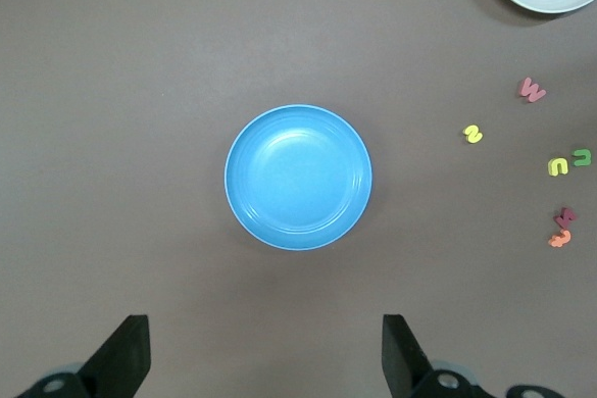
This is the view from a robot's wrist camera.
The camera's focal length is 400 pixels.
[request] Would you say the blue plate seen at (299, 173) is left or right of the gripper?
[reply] Right.
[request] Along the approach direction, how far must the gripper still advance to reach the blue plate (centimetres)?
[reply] 38.7 cm.
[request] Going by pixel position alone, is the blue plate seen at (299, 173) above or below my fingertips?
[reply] Above.
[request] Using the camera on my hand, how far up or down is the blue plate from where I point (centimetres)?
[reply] 2.9 cm up.
